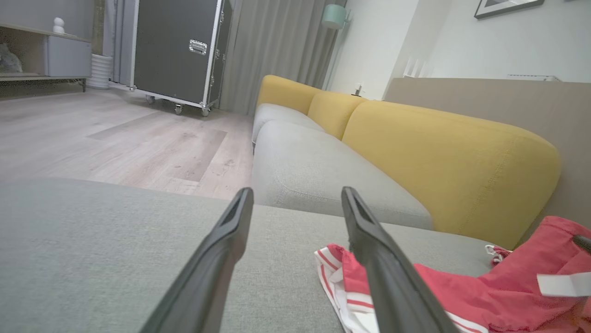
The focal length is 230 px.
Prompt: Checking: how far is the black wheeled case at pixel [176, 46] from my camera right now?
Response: 212.3 cm from the camera.

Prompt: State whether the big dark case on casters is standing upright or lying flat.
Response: The dark case is standing upright on its casters.

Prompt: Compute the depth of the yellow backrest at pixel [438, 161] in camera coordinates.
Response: The depth is 82.1 cm.

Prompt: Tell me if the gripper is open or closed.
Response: The gripper is open, with a clear gap between its two fingers.

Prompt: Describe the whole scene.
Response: This is an indoor room with a pale wood floor, a grey sofa with yellow backrests, and red and white fabric lying on the seat at the lower right. A large dark case on wheels stands in the background near grey curtains, with a low cabinet to its left. Two dark gripper fingers reach in from the bottom of the view.

